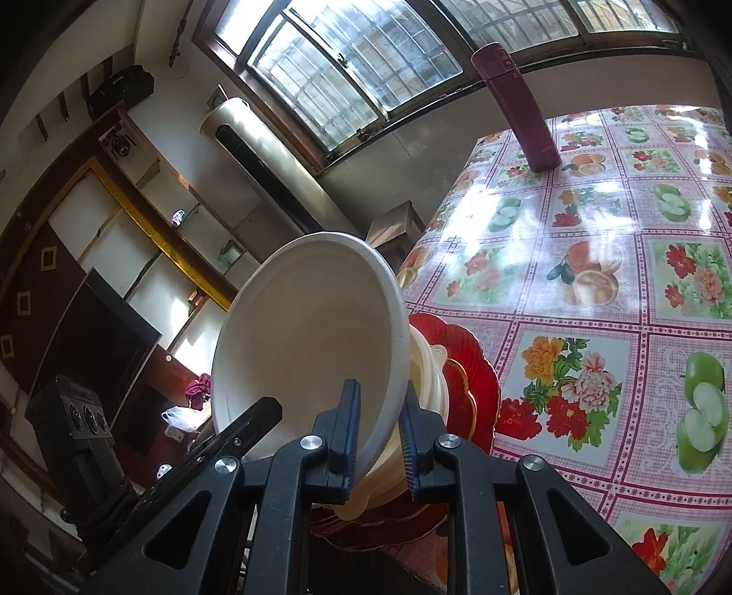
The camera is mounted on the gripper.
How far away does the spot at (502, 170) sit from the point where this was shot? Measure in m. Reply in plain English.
The camera is 0.430 m from the spot at (502, 170).
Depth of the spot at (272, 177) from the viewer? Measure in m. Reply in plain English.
About 1.557 m from the camera.
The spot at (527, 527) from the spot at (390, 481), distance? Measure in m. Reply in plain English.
About 0.093 m.
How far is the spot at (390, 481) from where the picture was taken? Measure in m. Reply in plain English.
Maybe 0.129 m.
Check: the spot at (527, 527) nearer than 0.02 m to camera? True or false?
false
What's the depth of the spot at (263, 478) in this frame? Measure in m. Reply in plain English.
I'd say 0.067 m.
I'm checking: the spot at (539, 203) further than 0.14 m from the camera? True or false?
true
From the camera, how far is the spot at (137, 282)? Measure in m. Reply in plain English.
Roughly 1.351 m from the viewpoint.
